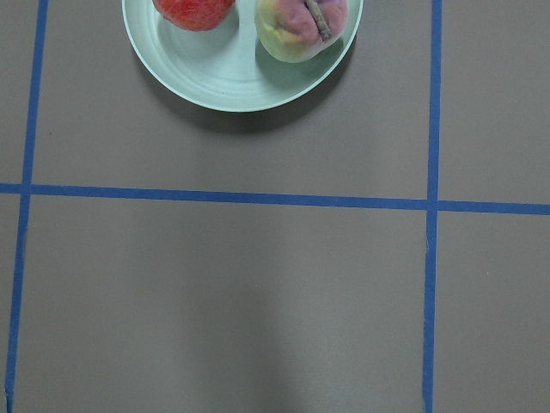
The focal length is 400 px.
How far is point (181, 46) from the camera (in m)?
0.40
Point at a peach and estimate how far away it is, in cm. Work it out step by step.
Location: (295, 29)
Edges: (257, 31), (342, 31)
Apparent size = 342 - 257 = 85 px
Real size: about 7.4 cm
Distance from the camera = focal length * real size / apparent size = 400 * 7.4 / 85 = 34.8 cm
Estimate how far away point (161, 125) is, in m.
0.40
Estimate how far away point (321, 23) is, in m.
0.33
